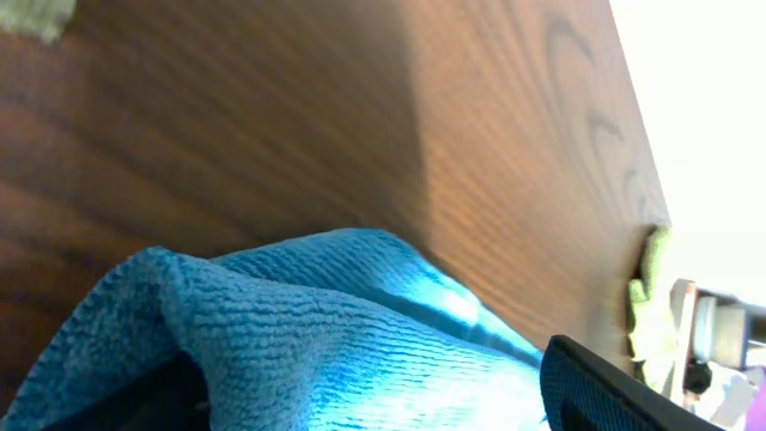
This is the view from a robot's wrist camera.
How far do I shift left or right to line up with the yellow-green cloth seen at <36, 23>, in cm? left by 6.3 centimeters
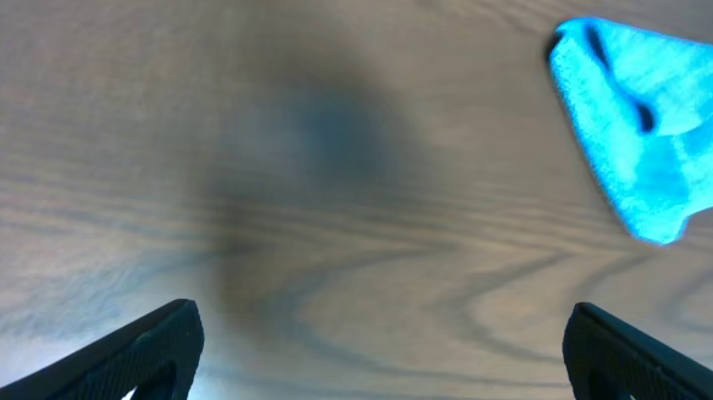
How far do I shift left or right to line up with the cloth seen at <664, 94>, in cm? right by 25.7 centimeters
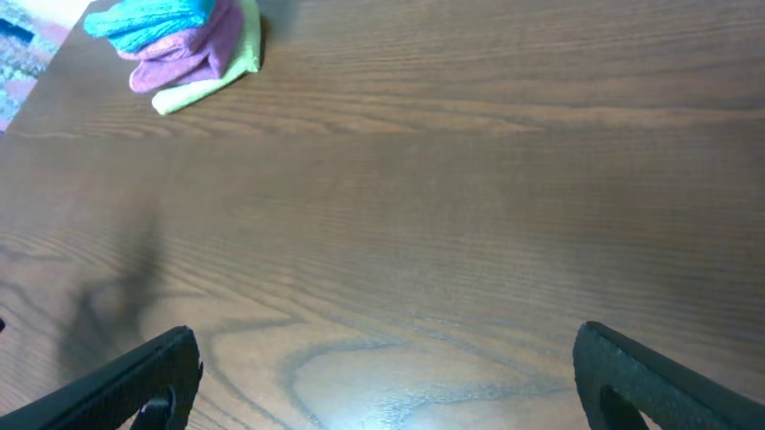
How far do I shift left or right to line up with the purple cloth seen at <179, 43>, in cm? left by 21.7 centimeters
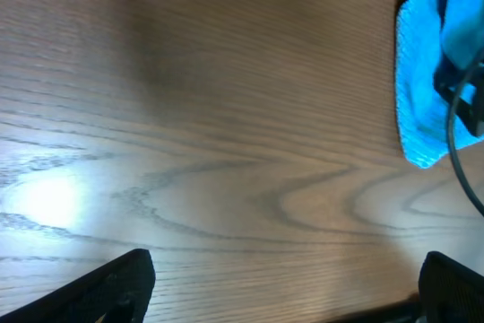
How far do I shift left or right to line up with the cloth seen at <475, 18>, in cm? right by 20.8 centimeters
